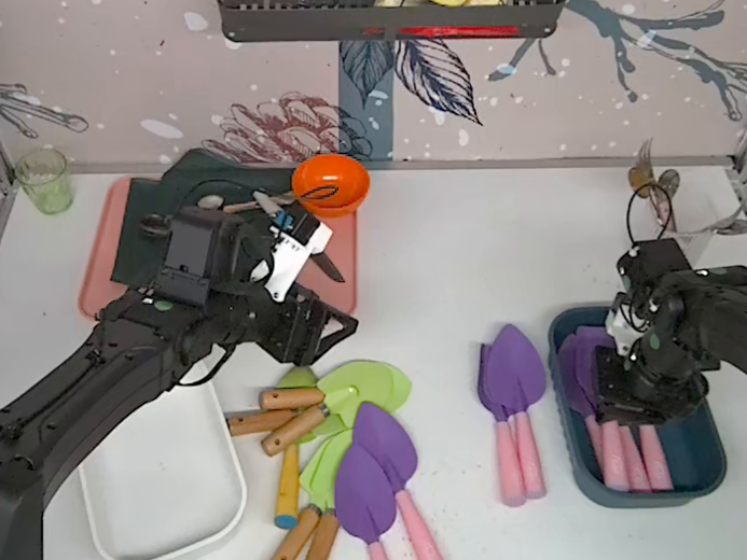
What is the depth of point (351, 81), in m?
1.182
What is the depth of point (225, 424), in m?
0.890
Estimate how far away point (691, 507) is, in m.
0.885
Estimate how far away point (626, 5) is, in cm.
109.5
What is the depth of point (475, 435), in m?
0.939
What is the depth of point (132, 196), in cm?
118.5
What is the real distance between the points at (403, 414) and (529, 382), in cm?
16.1
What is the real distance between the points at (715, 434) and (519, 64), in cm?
57.6
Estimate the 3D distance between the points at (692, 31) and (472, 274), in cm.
47.4
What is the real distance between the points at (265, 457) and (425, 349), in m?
0.248
